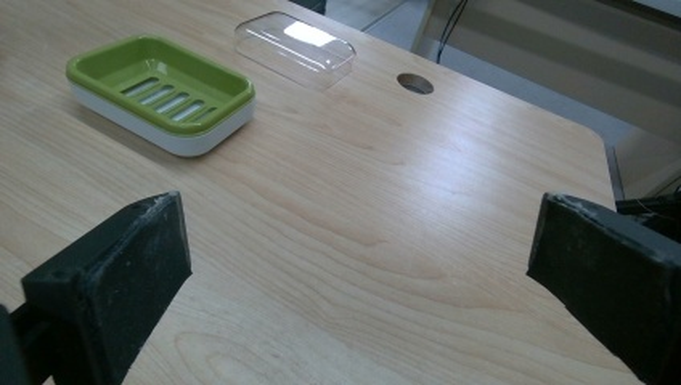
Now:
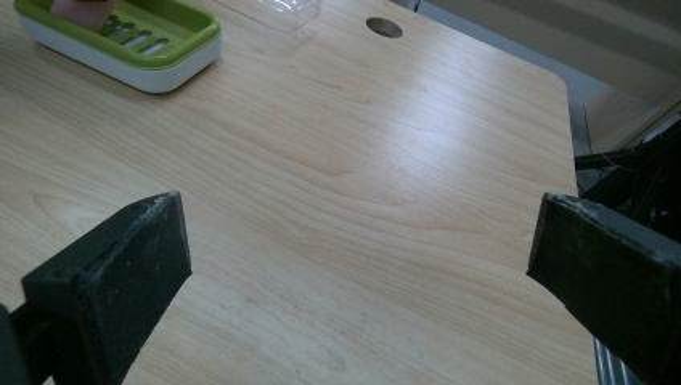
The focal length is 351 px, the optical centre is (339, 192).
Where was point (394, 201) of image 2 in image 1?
[431, 274]
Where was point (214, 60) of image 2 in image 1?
[248, 121]
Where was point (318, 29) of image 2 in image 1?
[350, 87]
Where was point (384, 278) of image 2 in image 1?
[423, 366]
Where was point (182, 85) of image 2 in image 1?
[218, 147]
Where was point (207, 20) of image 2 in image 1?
[243, 84]
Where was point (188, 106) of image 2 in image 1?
[223, 170]
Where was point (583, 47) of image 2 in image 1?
[611, 90]
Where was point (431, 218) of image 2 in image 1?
[470, 295]
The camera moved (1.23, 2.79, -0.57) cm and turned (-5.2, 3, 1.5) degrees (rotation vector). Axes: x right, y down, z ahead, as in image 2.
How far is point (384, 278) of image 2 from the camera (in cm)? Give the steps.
In image 1: (423, 366)
Lens distortion: small
Without the rotation = (423, 366) rotated by (5.2, -3, -1.5) degrees = (405, 324)
Disparity in y = 324 − 278 = 46 px
Pixels from centre = 324 − 192 = 132 px
Depth = (focal length × move down − pixels from centre × move ahead) ÷ disparity = (351 × 2.79 − 132 × (-0.57)) ÷ 46 = (979.29 − (-75.24)) ÷ 46 = 1054.53 ÷ 46 = 22.9 cm
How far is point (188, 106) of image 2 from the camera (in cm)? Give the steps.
In image 1: (223, 170)
Lens distortion: small
Without the rotation = (223, 170) rotated by (5.2, -3, -1.5) degrees = (200, 140)
Disparity in y = 140 − 106 = 34 px
Pixels from centre = 140 − 192 = -52 px
Depth = (focal length × move down − pixels from centre × move ahead) ÷ disparity = (351 × 2.79 − (-52) × (-0.57)) ÷ 34 = (979.29 − 29.64) ÷ 34 = 949.65 ÷ 34 = 27.9 cm
